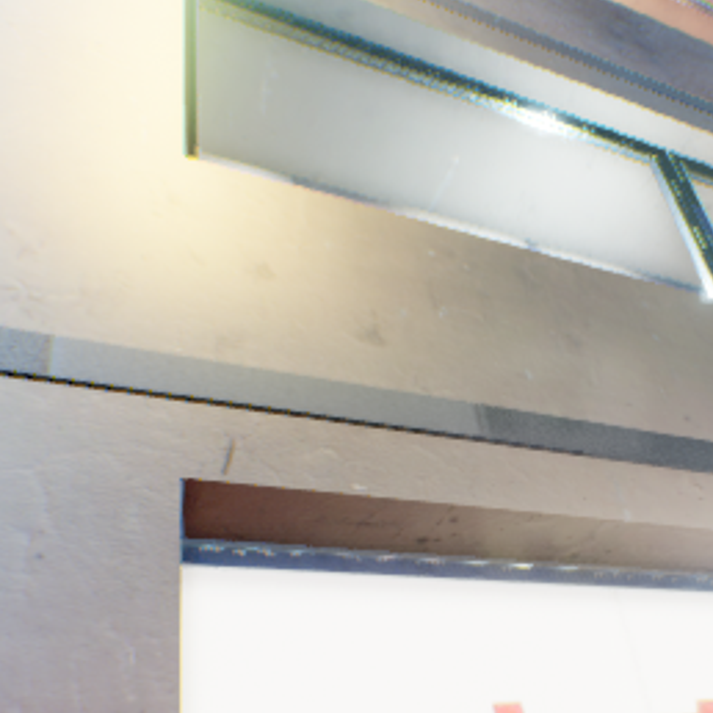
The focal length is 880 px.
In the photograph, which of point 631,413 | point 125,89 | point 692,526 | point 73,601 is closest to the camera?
point 73,601

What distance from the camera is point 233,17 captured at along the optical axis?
15.7 feet

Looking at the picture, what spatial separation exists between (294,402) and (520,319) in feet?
3.54

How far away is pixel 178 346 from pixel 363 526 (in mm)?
737

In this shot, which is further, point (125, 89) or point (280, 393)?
point (125, 89)

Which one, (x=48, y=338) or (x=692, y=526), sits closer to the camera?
(x=48, y=338)

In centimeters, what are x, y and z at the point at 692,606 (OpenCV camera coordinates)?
(121, 90, 295)

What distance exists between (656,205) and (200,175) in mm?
3428

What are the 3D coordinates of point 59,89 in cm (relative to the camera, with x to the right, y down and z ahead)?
(-93, -85, 340)

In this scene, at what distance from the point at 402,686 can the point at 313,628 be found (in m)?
0.30

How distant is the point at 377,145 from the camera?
17.4 feet

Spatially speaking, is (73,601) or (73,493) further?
(73,493)

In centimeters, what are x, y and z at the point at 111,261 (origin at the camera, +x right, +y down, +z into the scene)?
(-68, -25, 291)

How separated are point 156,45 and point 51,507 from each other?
214cm

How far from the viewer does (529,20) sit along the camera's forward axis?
5404mm

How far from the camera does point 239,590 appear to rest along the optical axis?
250cm

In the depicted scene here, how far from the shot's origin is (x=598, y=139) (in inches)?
206

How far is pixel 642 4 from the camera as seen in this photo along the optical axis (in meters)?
7.93

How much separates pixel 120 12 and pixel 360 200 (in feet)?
6.12

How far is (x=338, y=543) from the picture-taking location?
2.74m

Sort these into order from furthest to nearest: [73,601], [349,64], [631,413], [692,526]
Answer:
[349,64], [631,413], [692,526], [73,601]

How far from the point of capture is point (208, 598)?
2.46m

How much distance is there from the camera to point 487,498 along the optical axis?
8.86 feet
